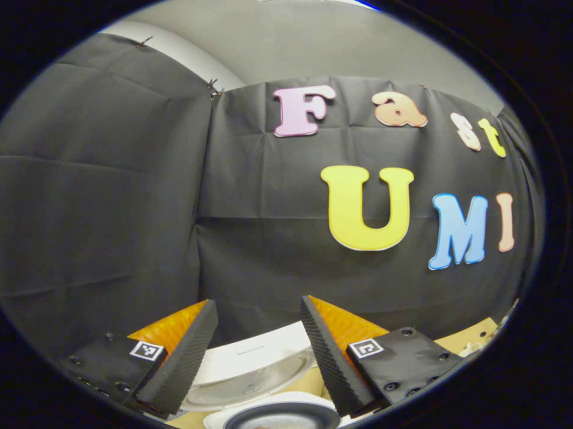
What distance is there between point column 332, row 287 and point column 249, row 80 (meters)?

3.103

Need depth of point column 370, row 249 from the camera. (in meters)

0.595

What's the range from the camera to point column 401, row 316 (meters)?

0.522

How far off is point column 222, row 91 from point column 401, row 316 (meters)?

1.647

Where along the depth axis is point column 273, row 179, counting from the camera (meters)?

0.734

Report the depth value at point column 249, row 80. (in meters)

2.176

